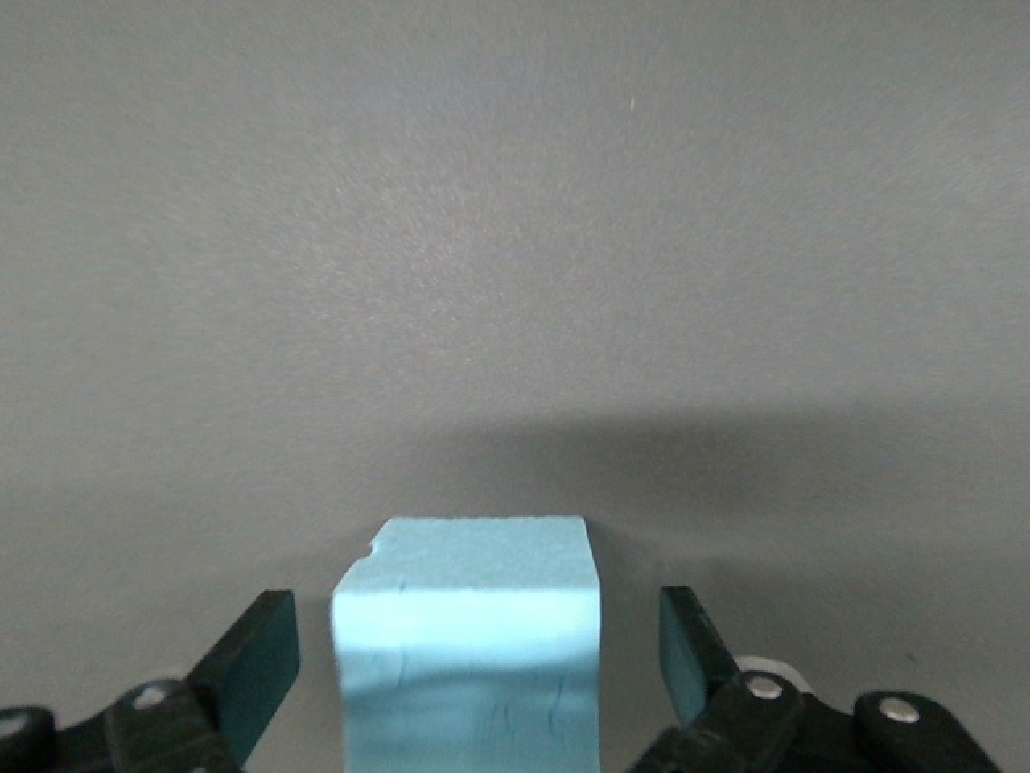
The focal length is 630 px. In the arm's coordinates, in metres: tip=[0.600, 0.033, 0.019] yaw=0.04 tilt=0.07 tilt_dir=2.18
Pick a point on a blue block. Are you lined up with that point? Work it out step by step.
Blue block: at (465, 644)
Spot straight below the gripper: (480, 629)
Gap right in the picture ≈ 0.000 m
Gap up in the picture ≈ 0.011 m (as if seen from straight overhead; perspective puts the point's pixel below the landing spot)
Picture right, in the arm's axes = (cos(yaw), sin(yaw)) = (cos(0.04), sin(0.04)) = (0.999, 0.040)
Picture up, in the arm's axes = (-sin(yaw), cos(yaw)) = (-0.040, 0.999)
Move = gap right · picture right + gap up · picture up = 0.000 · (0.999, 0.040) + 0.011 · (-0.040, 0.999) = (0.000, 0.011) m
New position = tip + move = (0.600, 0.033) + (0.000, 0.011) = (0.600, 0.044) m
Length of the move = √(0.000² + 0.011²) = 0.011 m
Lined up (within 0.02 m)? 0.011 < 0.02, so yes
